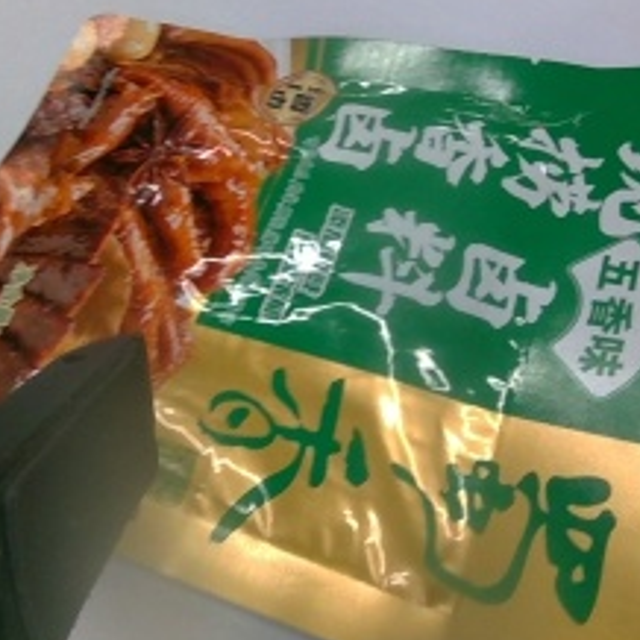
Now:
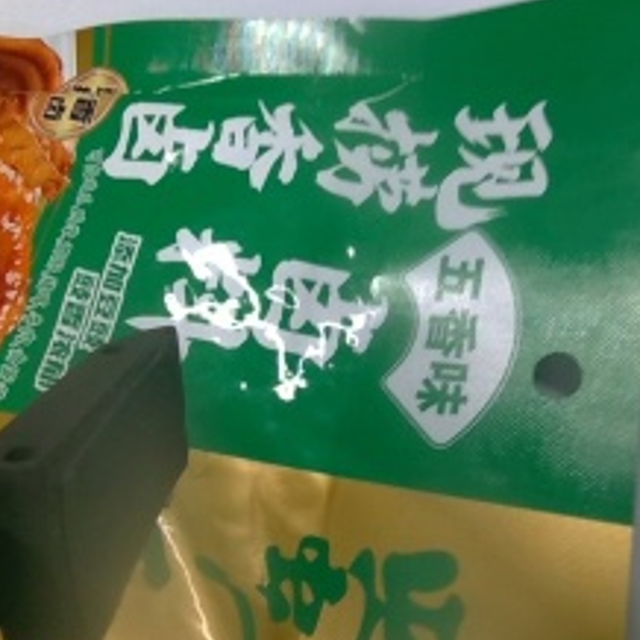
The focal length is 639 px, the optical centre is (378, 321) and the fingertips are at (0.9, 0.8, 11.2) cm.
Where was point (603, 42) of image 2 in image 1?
out of view
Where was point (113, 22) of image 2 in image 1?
[325, 34]
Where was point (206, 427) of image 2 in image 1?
[404, 365]
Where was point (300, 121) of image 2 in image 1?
[490, 136]
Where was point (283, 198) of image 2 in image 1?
[473, 194]
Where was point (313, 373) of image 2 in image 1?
[492, 333]
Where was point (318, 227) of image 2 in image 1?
[501, 221]
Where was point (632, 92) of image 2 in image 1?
out of view
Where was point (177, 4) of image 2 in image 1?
[375, 27]
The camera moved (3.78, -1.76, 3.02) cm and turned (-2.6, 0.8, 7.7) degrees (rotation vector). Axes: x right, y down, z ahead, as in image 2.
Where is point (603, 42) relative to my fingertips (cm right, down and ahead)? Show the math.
Match in image 1: out of view, so can't triangulate
Depth by eye ≈ 13.0 cm
Right of the camera = (x - centre x) · depth / focal length = (603 - 378) · 13.0 / 639 = 4.6 cm
Down from the camera = (y - centre y) · depth / focal length = (42 - 321) · 13.0 / 639 = -5.7 cm
Offset = (right, down, depth) - fingertips = (4.6, -5.7, 13.0) - (0.9, 0.8, 11.2) = (3.7, -6.5, 1.8) cm
Between the fingers? no
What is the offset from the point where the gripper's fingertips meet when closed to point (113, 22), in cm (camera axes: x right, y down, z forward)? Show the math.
Match in image 1: (325, 34)
Lens distortion: small
Without the rotation = (325, 34) rotated by (2.6, -0.8, -7.7) degrees = (274, 9)
Parallax in x = 274 - 113 = 161 px
Pixels from centre = 274 - 378 = -104 px
Depth = (focal length · move right - pixels from centre · move ahead) / parallax = (639 · 3.78 - (-104) · 3.02) / 161 = (2415.42 - (-314.08)) / 161 = 2729.5 / 161 = 17.0 cm
Right of the camera ≈ -7.1 cm
Down from the camera ≈ -8.1 cm
Offset = (right, down, depth) - fingertips = (-7.1, -8.1, 17.0) - (0.9, 0.8, 11.2) = (-8.0, -8.9, 5.8) cm
Between the fingers? no
